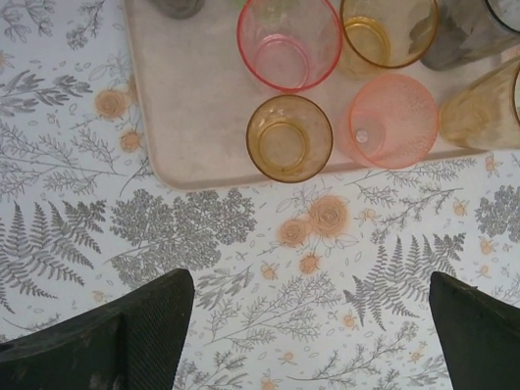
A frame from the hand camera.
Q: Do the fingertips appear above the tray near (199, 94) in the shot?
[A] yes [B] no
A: B
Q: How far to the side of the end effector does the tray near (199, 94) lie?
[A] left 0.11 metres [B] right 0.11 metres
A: A
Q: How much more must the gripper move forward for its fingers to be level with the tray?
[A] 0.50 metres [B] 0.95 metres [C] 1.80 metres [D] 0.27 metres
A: D
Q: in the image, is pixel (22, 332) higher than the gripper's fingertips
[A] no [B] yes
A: A
